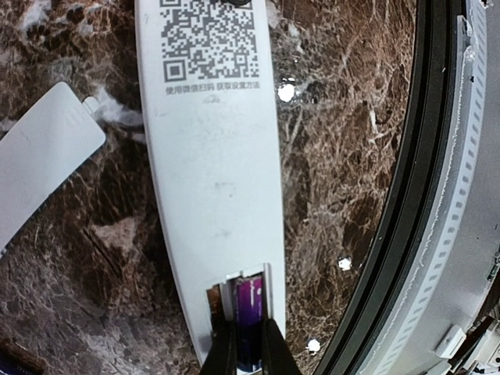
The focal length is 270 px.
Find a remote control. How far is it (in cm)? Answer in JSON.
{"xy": [215, 156], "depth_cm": 6.7}
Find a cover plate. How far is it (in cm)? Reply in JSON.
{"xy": [43, 156], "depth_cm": 6.4}
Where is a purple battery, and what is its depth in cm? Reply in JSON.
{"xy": [248, 313], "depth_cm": 8.3}
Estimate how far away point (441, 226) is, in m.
0.165
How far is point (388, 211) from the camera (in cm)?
13.3
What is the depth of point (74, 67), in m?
0.064
